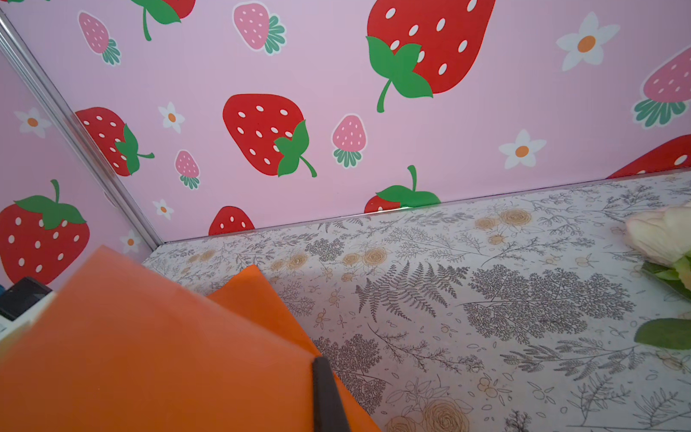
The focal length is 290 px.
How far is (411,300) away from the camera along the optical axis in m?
0.393

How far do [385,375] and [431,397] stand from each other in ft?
0.160

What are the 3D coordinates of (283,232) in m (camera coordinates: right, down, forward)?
(-0.140, 0.033, 0.631)

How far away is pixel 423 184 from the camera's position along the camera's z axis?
57.0cm

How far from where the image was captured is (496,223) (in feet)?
1.531

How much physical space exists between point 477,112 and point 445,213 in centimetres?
16.1

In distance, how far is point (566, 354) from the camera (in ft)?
0.985

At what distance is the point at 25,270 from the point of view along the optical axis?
1.763 feet

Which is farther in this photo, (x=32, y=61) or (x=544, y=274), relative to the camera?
(x=32, y=61)

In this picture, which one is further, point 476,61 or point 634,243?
point 476,61

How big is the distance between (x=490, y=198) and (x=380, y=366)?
0.342 meters

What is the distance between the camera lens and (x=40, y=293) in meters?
0.208

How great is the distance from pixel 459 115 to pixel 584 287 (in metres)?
0.283

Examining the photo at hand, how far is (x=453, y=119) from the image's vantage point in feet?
1.643

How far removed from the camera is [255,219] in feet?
2.304

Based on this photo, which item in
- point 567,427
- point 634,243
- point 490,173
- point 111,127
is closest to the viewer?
point 567,427

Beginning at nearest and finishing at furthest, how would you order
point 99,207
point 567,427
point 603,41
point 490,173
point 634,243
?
point 567,427, point 634,243, point 603,41, point 490,173, point 99,207

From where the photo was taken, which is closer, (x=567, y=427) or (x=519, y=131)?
(x=567, y=427)

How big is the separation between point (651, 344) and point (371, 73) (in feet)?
1.463

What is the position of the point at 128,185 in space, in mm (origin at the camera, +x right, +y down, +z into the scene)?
(-594, -78, 724)

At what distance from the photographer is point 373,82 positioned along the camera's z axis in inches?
19.39

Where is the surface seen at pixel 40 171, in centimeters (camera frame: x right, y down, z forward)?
(-69.4, -9.5, 57.8)

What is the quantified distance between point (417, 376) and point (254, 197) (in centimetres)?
50.0
